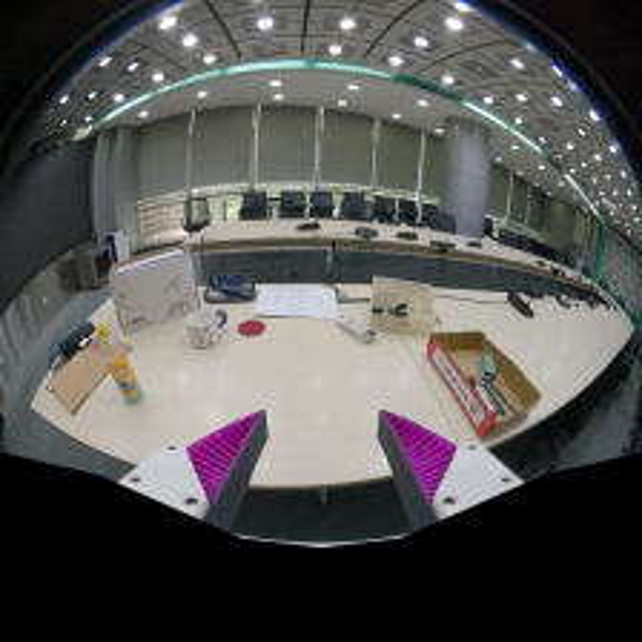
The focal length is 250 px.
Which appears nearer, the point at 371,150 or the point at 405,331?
the point at 405,331

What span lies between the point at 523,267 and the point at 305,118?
16.134 ft

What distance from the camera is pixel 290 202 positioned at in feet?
14.264

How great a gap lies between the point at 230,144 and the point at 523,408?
18.524ft

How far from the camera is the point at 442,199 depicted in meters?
4.045

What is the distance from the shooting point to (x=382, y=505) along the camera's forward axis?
0.950 meters

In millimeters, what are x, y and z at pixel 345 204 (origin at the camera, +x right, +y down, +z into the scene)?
(514, -2474, 4974)

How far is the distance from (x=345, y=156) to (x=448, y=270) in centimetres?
404.2

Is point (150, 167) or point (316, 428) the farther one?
point (150, 167)

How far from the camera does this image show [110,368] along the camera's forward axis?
39.3 cm

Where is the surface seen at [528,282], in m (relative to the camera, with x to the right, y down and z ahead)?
(2.811, -0.513, 2.469)

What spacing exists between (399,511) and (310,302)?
3.620ft

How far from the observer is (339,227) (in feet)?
7.655

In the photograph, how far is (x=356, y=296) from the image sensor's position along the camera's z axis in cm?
101.8

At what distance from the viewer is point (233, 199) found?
454.1 cm

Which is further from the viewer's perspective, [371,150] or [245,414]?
[371,150]

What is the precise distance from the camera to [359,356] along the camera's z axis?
0.687 m

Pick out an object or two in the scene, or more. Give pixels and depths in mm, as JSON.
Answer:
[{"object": "small white cup", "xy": [207, 328], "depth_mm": 649}, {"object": "open cardboard box", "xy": [480, 379], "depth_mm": 593}, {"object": "flat red disc", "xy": [250, 328], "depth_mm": 780}, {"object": "wide pale worktop", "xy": [316, 368], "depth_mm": 639}]
